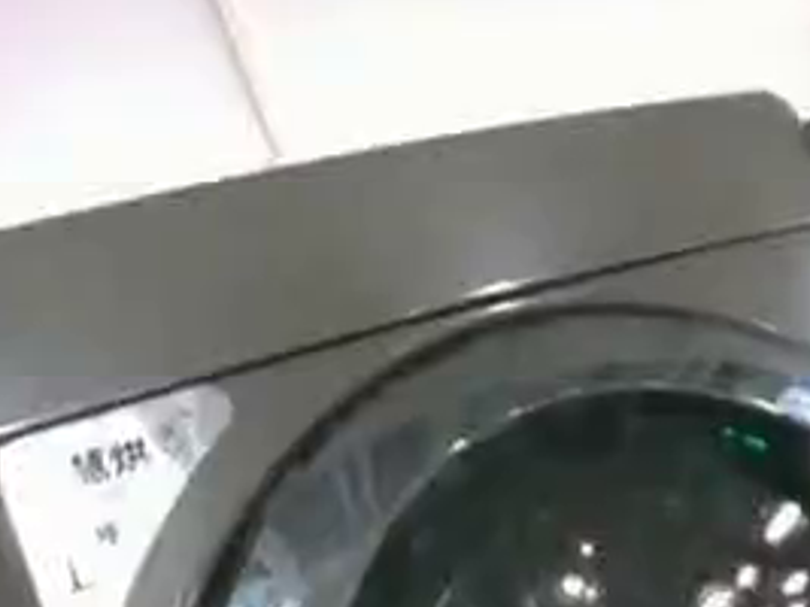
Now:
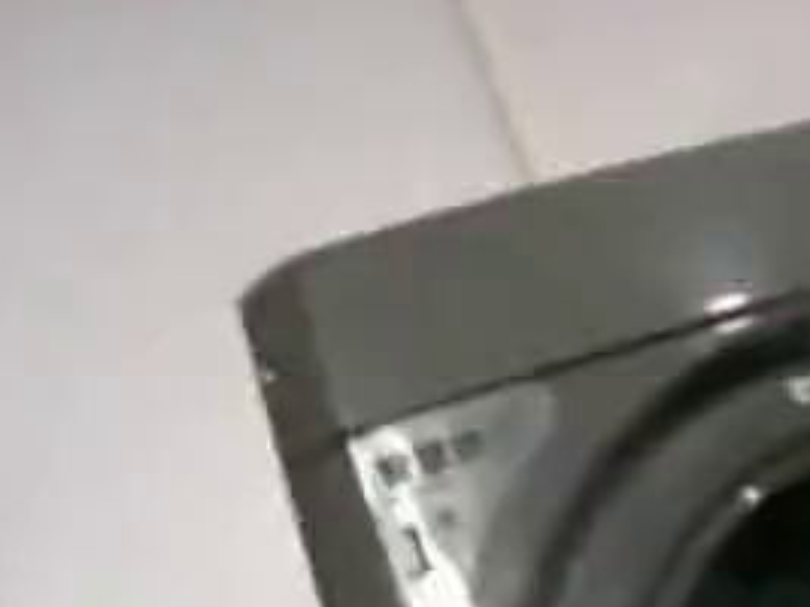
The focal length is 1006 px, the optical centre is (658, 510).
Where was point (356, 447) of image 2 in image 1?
[5, 457]
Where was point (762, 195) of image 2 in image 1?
[463, 197]
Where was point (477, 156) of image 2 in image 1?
[223, 145]
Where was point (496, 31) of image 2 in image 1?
[243, 14]
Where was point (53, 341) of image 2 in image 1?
out of view
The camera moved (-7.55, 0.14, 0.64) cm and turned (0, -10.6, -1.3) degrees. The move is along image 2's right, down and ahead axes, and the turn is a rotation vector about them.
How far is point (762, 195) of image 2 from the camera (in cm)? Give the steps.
In image 1: (463, 197)
Lens distortion: small
Without the rotation = (463, 197) rotated by (0, 10.6, 1.3) degrees = (658, 200)
Shift in x = 658 - 762 = -104 px
Pixels from centre = 658 - 658 = 0 px
Depth = (focal length · move right - pixels from centre · move ahead) / shift = (1006 · (-7.55) - 0 · 0.64) / (-104) = (-7595.3 - 0) / (-104) = -7595.3 / (-104) = 73.0 cm
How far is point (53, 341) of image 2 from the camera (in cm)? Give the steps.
In image 1: out of view, so can't triangulate
Depth by eye ≈ 154.3 cm
